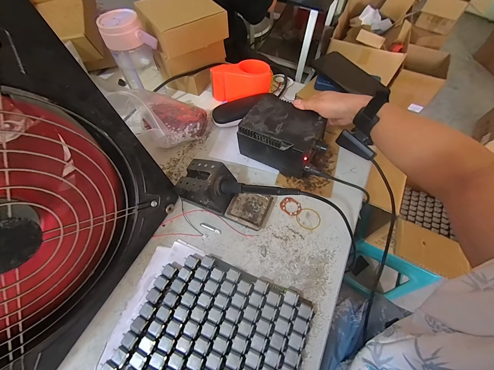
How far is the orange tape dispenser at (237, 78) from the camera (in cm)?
54.8
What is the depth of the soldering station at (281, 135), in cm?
44.3
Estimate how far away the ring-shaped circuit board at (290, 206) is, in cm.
42.6
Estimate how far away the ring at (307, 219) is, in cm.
41.4
